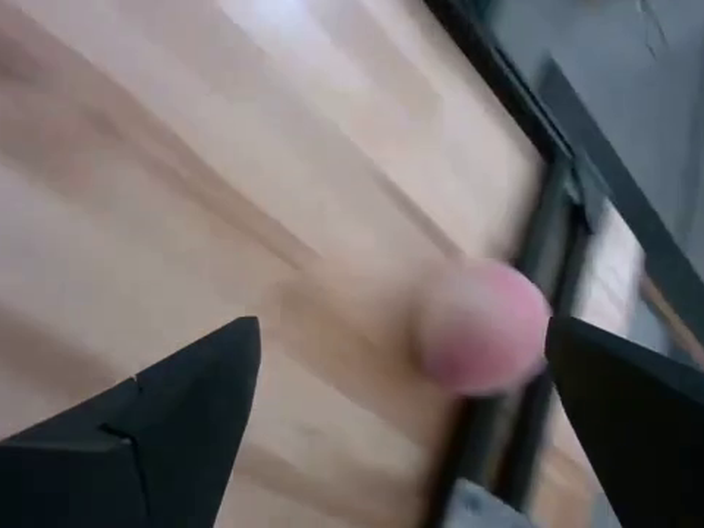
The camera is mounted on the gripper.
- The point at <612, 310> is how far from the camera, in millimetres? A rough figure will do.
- That's 506 mm.
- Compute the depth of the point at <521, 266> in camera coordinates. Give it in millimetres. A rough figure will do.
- 409 mm from the camera.
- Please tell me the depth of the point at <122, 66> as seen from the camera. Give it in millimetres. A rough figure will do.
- The point at <122, 66> sits about 241 mm away.
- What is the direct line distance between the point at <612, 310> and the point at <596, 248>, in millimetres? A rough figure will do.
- Roughly 77 mm.
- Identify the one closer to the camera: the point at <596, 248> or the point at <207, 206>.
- The point at <207, 206> is closer.
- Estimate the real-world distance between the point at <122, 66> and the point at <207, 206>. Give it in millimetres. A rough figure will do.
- Best guess: 78 mm.
